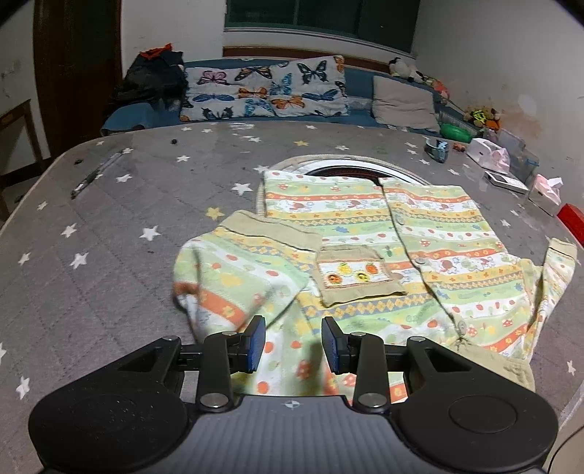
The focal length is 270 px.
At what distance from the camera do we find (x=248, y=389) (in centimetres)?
16.4

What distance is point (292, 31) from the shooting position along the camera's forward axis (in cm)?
188.4

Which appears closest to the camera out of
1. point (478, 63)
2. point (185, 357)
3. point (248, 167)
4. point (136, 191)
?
point (185, 357)

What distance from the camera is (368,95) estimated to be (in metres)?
1.851

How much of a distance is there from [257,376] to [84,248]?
23.8 centimetres

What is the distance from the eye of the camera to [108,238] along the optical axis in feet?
0.826

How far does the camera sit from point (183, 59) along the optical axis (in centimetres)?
148.5

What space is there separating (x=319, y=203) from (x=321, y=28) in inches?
111.24

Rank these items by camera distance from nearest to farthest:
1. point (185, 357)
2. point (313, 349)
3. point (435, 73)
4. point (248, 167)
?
1. point (185, 357)
2. point (313, 349)
3. point (248, 167)
4. point (435, 73)

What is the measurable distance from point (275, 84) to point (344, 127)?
54.18 inches

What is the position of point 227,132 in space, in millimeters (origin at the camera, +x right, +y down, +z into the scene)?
(-130, -241, 481)

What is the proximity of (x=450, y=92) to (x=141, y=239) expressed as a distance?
9.462ft

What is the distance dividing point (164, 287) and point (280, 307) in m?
0.105

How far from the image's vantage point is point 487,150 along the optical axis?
0.534 meters

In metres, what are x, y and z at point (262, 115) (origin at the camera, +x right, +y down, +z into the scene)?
(-0.202, -0.888, 1.554)

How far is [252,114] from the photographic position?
153.0 cm

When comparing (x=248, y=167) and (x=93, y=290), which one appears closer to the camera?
(x=93, y=290)

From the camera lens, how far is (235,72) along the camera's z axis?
59.03 inches

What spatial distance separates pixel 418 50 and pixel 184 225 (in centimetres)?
336.2

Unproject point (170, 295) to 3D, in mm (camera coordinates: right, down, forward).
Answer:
(-105, 34, 213)

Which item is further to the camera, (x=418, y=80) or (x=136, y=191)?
(x=418, y=80)

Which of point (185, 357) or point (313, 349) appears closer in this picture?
point (185, 357)

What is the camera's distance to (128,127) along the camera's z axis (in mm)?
1014
